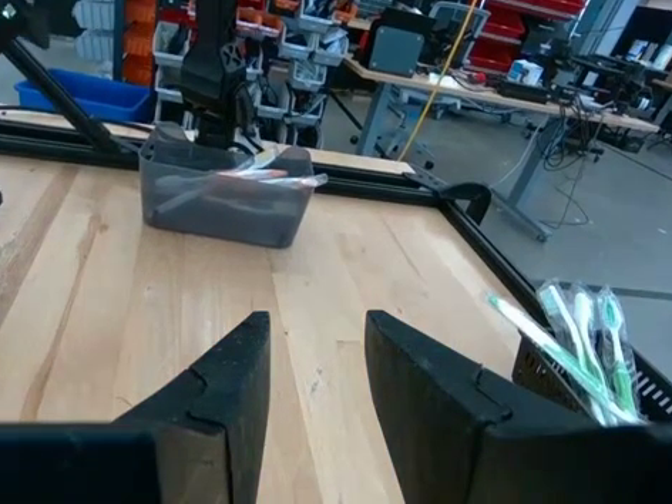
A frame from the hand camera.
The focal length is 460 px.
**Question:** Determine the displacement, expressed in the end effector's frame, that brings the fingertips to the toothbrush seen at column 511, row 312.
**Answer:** Right 203mm / down 140mm / forward 266mm

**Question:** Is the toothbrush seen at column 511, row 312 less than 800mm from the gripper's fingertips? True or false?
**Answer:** True

